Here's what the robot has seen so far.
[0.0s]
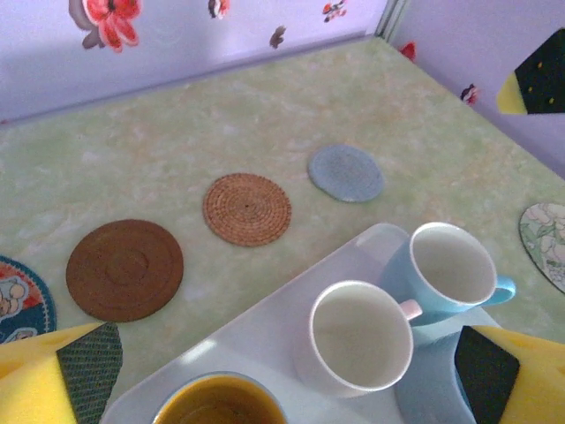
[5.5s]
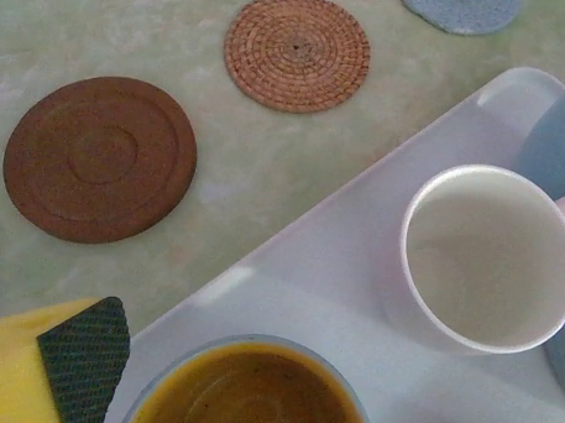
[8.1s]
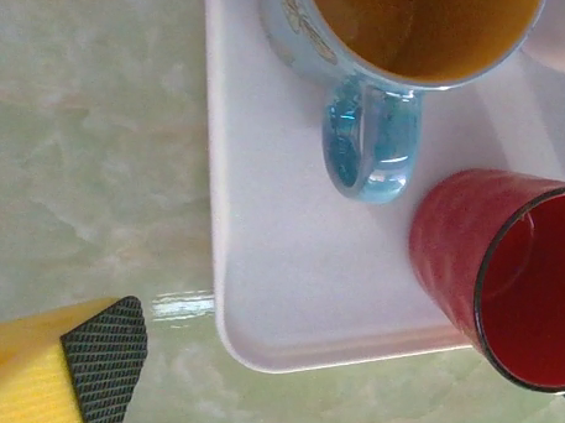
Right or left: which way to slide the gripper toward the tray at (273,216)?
left

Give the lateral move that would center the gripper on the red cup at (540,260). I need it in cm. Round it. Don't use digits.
ten centimetres right

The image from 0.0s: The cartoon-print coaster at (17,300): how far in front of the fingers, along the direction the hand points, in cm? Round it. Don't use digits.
sixteen centimetres

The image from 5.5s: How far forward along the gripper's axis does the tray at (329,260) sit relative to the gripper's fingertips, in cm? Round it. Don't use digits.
fifteen centimetres

